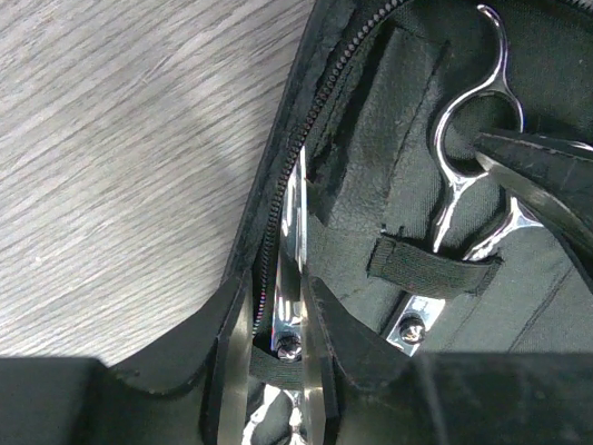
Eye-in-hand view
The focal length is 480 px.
Q: If you measured from the camera, how much farther would the spot at pixel [377, 235] be than the spot at pixel [121, 72] in m? No need to be exact.
A: Roughly 0.02 m.
Q: Say how far the spot at pixel [377, 235] is from the spot at pixel [121, 72]. I need it in m. No need to be exact.
A: Roughly 0.09 m.
Q: Could you figure out which of the spot at pixel [251, 329] and the spot at pixel [516, 151] is farther away?
A: The spot at pixel [251, 329] sits farther back.
Q: In this picture, how far from the camera is the spot at pixel [193, 80] in m? No need to be exact.
A: Maybe 0.13 m.
Q: How much distance separates the camera from the spot at pixel [520, 111] in m? No need to be exact.
A: Approximately 0.13 m.
